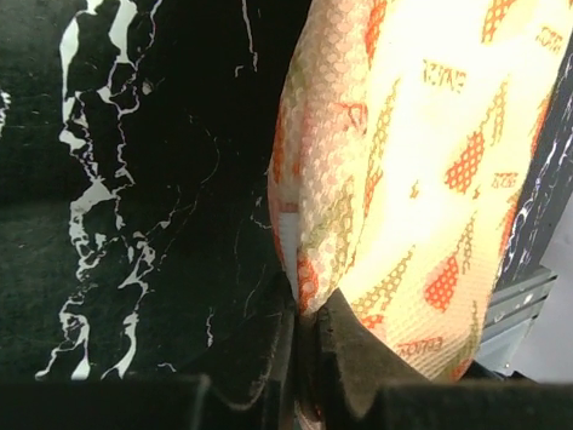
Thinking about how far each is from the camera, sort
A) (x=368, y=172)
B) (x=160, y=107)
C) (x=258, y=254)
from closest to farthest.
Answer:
1. (x=368, y=172)
2. (x=160, y=107)
3. (x=258, y=254)

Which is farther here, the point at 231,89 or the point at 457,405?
the point at 231,89

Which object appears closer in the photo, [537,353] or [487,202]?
[487,202]

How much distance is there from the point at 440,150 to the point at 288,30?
0.073 metres

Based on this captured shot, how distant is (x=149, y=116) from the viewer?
173 mm

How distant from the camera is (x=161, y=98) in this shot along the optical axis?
174 mm

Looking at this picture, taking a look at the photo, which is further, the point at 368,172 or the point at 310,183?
the point at 368,172

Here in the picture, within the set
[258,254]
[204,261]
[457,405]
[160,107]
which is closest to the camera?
[457,405]

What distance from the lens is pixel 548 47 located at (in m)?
0.188

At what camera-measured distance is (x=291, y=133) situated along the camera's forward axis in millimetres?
125

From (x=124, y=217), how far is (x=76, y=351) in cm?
5.4

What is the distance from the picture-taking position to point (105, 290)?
19.1cm

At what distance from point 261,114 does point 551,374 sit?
1.949 ft

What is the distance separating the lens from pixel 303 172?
122 mm

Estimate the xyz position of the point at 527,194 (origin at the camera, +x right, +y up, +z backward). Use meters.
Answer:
(0.210, 0.018, -0.444)

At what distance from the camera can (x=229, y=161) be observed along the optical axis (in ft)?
0.670

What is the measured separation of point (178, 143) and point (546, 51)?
13.8cm

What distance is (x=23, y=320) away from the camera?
17.4 cm

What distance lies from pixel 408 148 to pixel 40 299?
12.9cm

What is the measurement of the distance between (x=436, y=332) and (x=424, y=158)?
66mm

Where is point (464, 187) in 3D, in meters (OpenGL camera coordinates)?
(0.064, 0.010, -0.185)

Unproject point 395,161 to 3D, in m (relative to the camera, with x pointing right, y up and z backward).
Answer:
(0.034, 0.017, -0.163)

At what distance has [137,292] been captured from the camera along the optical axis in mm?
201
